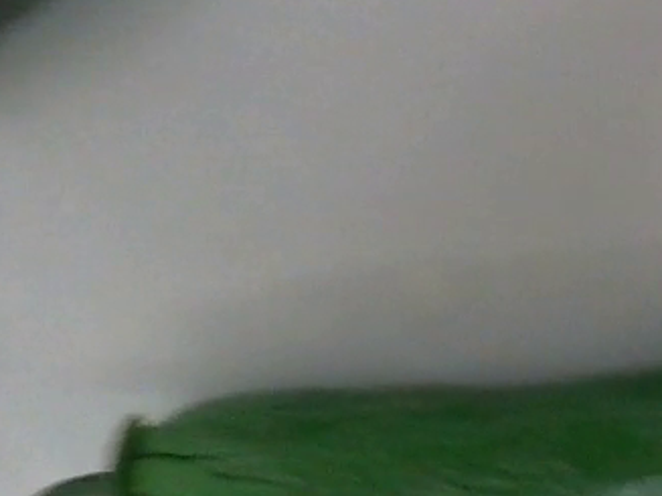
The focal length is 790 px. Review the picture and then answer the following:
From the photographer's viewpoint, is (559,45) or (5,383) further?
(5,383)

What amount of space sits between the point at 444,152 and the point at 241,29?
37 mm

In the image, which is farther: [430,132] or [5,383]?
[5,383]

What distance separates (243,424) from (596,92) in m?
0.07

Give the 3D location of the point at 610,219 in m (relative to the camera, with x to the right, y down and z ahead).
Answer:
(0.043, -0.004, 0.118)

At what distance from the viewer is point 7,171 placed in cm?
14.5

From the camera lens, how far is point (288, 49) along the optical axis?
12.7 centimetres

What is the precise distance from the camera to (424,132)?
0.12 metres

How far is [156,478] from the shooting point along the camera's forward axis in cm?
12.5

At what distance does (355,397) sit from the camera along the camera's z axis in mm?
130

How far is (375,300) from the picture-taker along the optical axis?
131mm

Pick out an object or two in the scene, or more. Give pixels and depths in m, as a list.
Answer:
- green vegetable (452, 464): 0.113 m

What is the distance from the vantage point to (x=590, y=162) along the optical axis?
0.12 meters

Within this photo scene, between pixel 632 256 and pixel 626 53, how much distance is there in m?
0.03

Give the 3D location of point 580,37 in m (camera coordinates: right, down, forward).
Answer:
(0.037, -0.031, 0.115)

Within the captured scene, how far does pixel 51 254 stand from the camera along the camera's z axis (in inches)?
5.74

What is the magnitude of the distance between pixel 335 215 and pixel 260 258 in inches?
0.59
